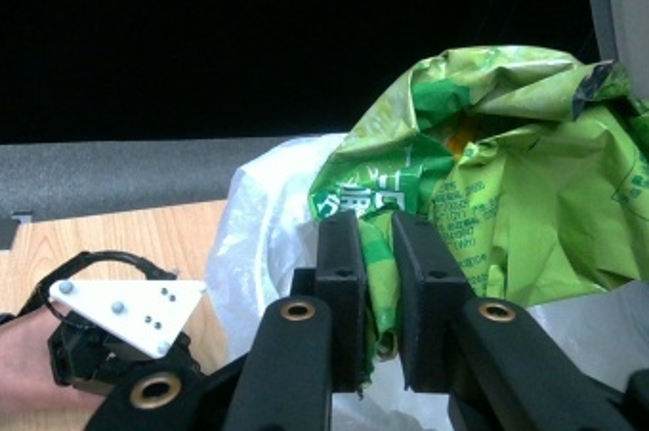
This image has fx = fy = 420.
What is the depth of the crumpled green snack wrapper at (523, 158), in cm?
11.7
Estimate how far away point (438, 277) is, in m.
0.078
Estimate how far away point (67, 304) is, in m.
0.210
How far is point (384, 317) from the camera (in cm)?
8.5
